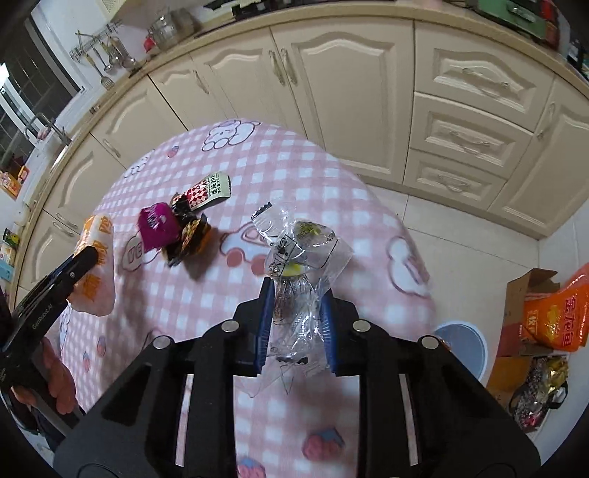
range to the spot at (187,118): 107.8 centimetres
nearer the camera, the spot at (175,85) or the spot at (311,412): the spot at (311,412)
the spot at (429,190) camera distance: 81.0 centimetres
